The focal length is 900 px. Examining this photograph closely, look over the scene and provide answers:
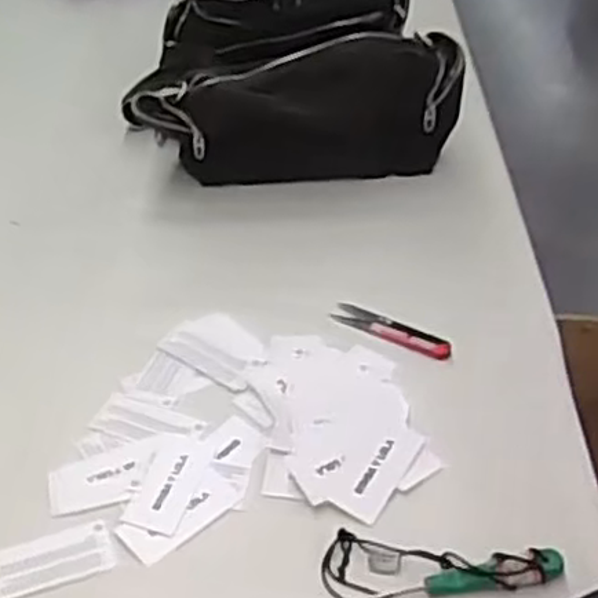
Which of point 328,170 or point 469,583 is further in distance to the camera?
point 328,170

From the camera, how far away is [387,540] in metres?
0.597

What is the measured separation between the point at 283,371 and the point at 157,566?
19.7cm

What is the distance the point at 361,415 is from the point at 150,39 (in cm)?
104.5

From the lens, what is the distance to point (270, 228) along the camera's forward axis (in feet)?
2.813

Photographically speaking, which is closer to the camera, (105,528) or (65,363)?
(105,528)

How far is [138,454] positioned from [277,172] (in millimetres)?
391

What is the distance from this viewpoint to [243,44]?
1.125 metres

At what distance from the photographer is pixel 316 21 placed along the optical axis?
3.665 feet

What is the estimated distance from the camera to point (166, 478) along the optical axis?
638 millimetres

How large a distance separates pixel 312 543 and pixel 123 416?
0.183 m

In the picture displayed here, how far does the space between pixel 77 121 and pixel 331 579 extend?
2.521 feet

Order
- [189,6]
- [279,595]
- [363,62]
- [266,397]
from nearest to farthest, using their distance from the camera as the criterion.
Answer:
[279,595], [266,397], [363,62], [189,6]

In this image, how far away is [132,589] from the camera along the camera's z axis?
571mm

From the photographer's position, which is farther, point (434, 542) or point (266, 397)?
point (266, 397)

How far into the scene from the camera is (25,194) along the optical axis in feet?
3.130

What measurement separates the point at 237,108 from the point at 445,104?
0.218m

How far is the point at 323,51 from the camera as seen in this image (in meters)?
0.880

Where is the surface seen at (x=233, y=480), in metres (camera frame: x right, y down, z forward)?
(-0.047, 0.130, 0.643)

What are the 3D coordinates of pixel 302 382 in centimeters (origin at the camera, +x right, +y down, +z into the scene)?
(0.2, 6.6, 70.9)

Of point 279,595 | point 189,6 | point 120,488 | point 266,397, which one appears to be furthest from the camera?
point 189,6

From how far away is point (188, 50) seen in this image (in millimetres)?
1139

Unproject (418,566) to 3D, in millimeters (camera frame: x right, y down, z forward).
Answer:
(76, 172, 584)
